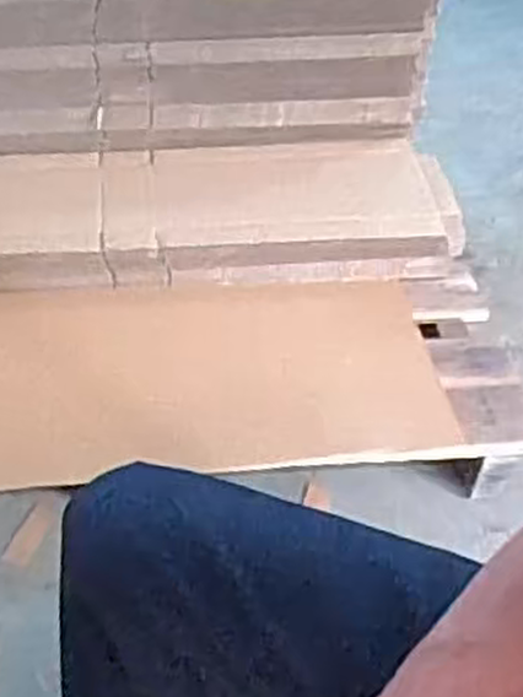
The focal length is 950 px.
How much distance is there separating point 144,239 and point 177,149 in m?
0.206

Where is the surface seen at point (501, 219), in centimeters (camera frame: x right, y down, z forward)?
(39.2, -21.5, 160.3)

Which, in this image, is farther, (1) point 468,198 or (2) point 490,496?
(1) point 468,198

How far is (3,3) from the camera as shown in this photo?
1.216m

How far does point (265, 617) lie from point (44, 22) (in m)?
0.965

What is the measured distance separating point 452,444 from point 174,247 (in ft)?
1.397

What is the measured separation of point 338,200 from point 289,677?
2.839 ft

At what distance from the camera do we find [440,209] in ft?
4.361

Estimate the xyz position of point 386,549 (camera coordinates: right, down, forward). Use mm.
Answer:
(69, 112, 558)

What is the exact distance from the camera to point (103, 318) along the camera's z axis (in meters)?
1.211

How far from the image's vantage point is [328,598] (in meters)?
0.538

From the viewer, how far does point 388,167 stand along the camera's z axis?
1375 mm

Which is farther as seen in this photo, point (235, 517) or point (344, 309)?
point (344, 309)

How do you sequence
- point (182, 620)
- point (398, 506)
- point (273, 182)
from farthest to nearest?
point (273, 182) → point (398, 506) → point (182, 620)

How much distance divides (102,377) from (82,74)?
44.3cm

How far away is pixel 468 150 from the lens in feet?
5.724

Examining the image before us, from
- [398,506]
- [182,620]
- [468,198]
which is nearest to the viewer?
[182,620]

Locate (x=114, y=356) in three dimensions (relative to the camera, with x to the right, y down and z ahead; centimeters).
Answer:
(-18.4, 1.0, 118.2)

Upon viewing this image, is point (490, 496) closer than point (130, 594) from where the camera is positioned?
No

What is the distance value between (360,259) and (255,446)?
321 mm

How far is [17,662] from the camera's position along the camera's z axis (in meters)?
1.027

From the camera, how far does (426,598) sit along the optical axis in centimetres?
53.8

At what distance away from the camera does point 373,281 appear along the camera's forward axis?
1.296 meters
